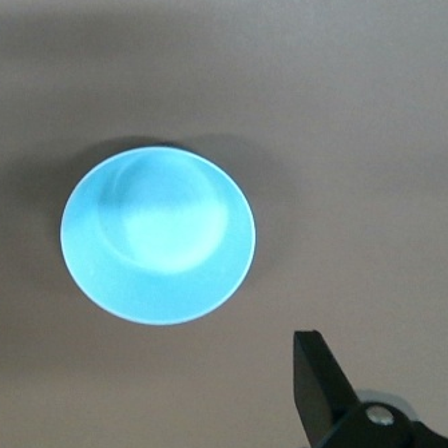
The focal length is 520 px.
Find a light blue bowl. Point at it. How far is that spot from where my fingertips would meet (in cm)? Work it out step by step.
Where the fingertips would meet: at (141, 343), depth ≈ 16.4 cm
Light blue bowl: at (159, 226), depth ≈ 36.1 cm
Ahead = object depth − fingertip depth = 36.1 − 16.4 = 19.7 cm
Right of the fingertips ≈ 0.0 cm
Down from the fingertips ≈ -1.0 cm
Straight-line distance = √(ahead² + right² + down²) = √(19.7² + 0.0² + (-1.0)²) = 19.7 cm
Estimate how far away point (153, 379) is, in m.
0.40
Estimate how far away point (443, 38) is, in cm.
32.6
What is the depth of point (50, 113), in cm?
34.4
